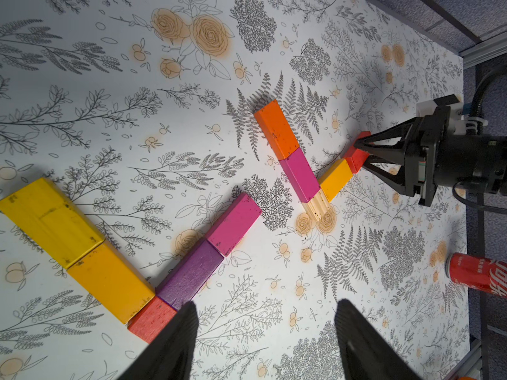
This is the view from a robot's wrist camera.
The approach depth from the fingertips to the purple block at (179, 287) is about 7.5 cm.
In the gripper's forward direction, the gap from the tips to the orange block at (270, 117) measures 19.1 cm.
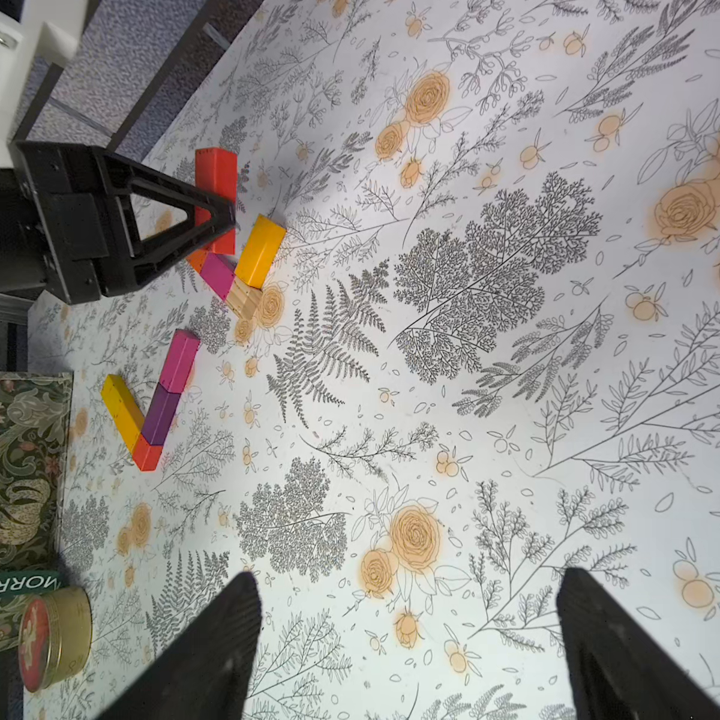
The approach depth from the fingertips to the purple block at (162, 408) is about 30.5 cm.
